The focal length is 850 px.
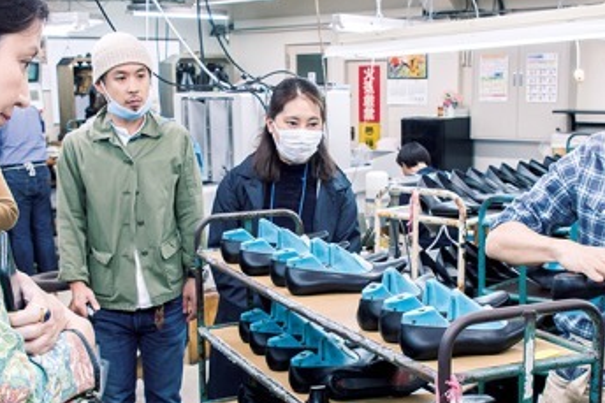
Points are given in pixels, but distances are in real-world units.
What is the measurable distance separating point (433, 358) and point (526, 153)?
30.6 ft

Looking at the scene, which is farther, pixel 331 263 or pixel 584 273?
pixel 331 263

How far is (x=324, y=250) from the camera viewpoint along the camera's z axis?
2573 millimetres

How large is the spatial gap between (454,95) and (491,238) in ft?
30.2

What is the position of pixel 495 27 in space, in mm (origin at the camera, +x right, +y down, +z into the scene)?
(826, -743, 3689)

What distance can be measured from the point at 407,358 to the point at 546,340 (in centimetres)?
35

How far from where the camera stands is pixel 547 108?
407 inches

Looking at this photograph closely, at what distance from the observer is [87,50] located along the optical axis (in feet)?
31.0

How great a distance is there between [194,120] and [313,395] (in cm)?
377

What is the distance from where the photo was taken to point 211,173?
597cm

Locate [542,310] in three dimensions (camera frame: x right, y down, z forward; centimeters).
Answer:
(48, 22, 170)

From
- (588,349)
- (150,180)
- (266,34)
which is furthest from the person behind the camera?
(266,34)

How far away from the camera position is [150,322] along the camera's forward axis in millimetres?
3289

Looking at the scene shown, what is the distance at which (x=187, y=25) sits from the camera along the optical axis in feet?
50.6

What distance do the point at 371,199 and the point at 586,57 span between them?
5118 mm

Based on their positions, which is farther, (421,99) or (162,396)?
(421,99)

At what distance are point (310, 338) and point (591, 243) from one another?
3.20 feet

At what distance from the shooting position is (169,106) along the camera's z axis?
11.0m

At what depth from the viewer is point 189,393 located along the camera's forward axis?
16.2 feet

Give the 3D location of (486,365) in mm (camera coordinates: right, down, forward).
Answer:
(372, 331, 1700)

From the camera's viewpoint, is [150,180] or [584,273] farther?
[150,180]

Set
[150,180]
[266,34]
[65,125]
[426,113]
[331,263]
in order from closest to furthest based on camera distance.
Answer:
[331,263] < [150,180] < [65,125] < [426,113] < [266,34]

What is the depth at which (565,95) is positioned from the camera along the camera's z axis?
10.1m
